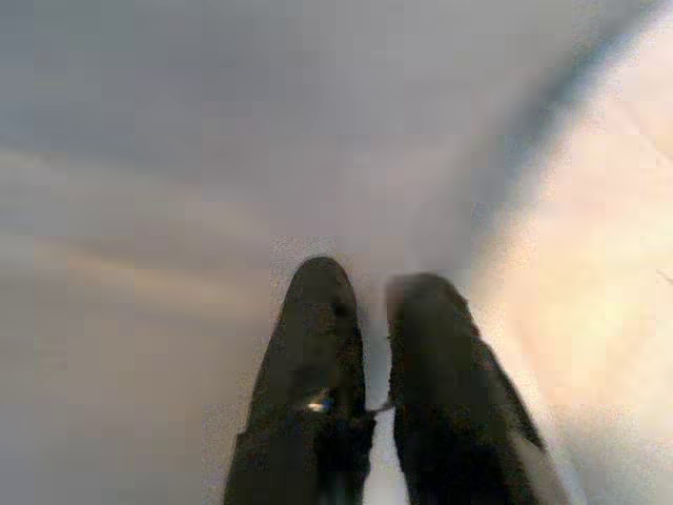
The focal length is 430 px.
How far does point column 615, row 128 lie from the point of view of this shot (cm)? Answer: The range from the camera to point column 615, row 128 is 19.1 cm.
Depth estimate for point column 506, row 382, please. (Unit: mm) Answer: In camera coordinates, point column 506, row 382 has a depth of 66 mm.
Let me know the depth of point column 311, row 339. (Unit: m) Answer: From the lens, point column 311, row 339 is about 0.068 m away.
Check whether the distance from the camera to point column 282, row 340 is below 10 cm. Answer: Yes.
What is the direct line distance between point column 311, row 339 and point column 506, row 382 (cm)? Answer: The Euclidean distance from point column 311, row 339 to point column 506, row 382 measures 3.1 cm.
